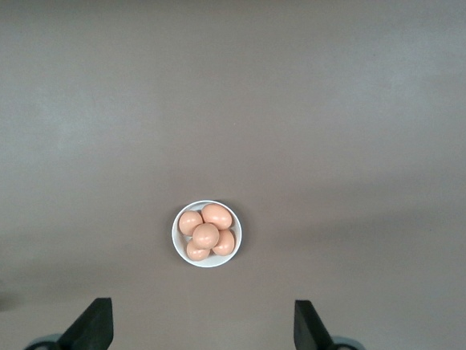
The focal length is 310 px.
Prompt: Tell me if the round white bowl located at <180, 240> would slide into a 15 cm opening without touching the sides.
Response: Yep.

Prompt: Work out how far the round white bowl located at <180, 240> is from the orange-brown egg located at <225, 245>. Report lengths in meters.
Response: 0.082 m

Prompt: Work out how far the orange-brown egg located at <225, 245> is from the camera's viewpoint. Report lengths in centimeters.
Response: Maybe 51.5 cm.

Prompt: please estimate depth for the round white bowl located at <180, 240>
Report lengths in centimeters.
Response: I'd say 53.9 cm.

